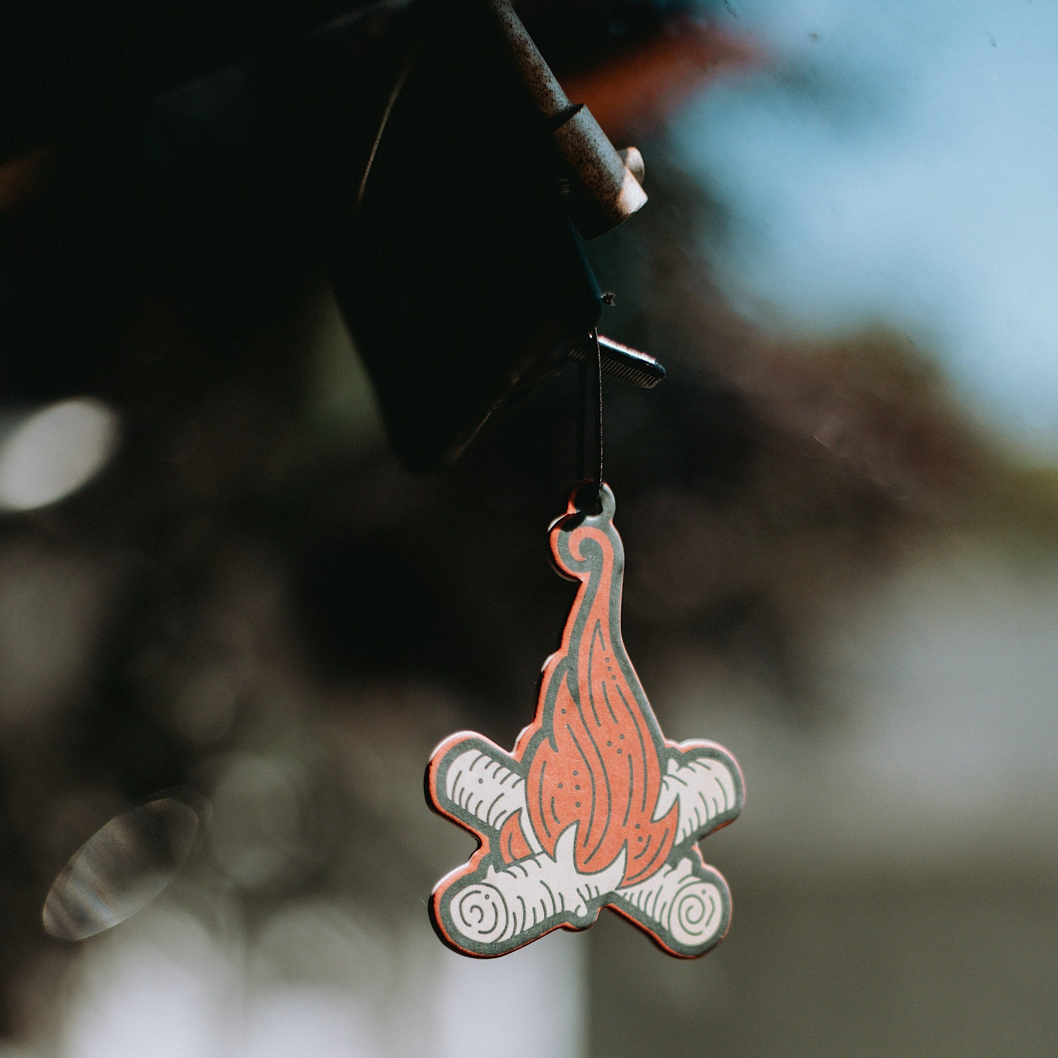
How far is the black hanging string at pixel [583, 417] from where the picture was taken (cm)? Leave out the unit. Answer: 20.3
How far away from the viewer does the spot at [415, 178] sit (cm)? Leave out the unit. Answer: 21.0
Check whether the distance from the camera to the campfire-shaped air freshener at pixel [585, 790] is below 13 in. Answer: yes
